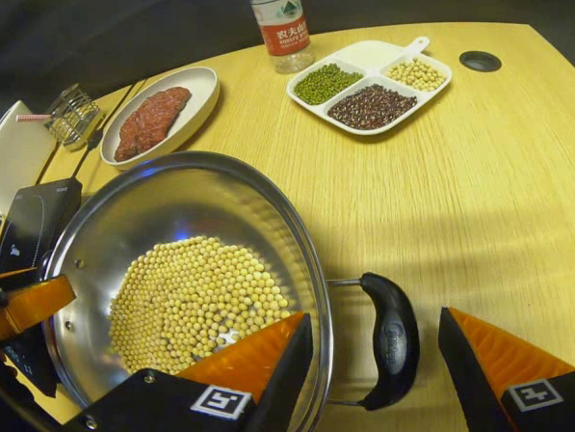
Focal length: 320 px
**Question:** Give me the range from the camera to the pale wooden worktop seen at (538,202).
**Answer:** Measured from the camera, the pale wooden worktop seen at (538,202) is 0.184 metres away.

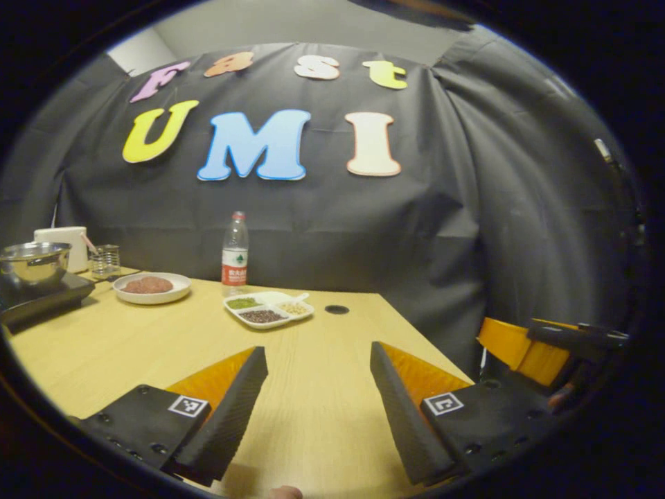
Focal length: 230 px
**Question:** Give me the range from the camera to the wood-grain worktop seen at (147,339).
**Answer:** Measured from the camera, the wood-grain worktop seen at (147,339) is 0.217 metres away.

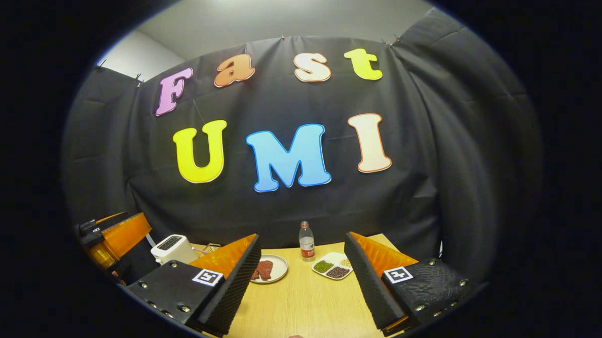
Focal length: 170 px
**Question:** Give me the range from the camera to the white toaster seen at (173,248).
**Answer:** Measured from the camera, the white toaster seen at (173,248) is 0.432 metres away.

